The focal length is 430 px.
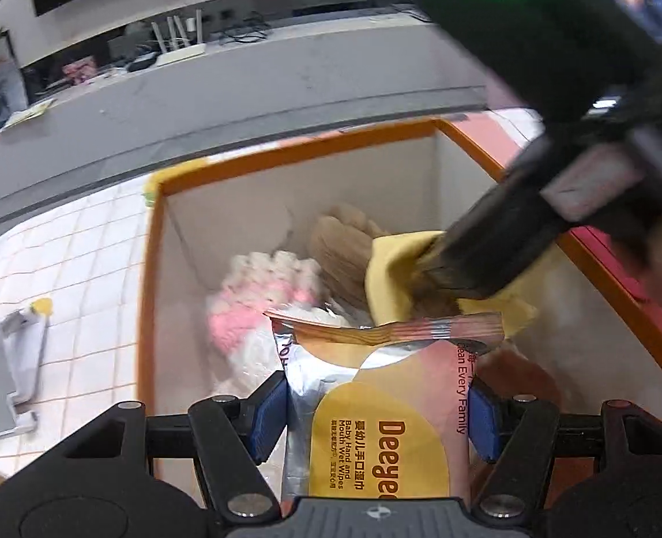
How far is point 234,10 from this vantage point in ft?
5.10

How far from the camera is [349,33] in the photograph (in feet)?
4.83

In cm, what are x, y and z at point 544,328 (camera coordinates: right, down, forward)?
(12.6, 3.5, 23.5)

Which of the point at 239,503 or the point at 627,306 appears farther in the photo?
the point at 627,306

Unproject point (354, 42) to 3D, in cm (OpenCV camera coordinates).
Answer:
(7.1, -86.3, 150.6)

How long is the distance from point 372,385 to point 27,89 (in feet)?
7.12

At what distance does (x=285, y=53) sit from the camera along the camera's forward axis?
1488 millimetres

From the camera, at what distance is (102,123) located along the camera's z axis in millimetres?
1497

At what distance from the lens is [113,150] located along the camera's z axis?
1585 millimetres

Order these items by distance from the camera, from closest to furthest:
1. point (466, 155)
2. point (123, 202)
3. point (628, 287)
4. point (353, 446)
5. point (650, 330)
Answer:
point (353, 446) → point (650, 330) → point (628, 287) → point (466, 155) → point (123, 202)

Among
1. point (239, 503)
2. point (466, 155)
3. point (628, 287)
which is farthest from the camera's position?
point (466, 155)

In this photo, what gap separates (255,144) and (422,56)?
29.75 inches

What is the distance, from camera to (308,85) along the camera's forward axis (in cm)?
158.9

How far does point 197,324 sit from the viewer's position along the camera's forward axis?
29.2 cm

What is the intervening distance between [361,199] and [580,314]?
19.3 centimetres

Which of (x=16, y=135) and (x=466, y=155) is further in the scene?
(x=16, y=135)

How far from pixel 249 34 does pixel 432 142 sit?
5.084ft

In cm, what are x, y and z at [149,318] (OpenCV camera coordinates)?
(-9.3, 2.5, 20.9)

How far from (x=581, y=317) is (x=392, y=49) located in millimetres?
1612

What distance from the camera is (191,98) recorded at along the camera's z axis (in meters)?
1.53

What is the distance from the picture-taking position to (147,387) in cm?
17.8

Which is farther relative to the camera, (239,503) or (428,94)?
(428,94)

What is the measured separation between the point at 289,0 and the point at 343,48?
14.71 inches
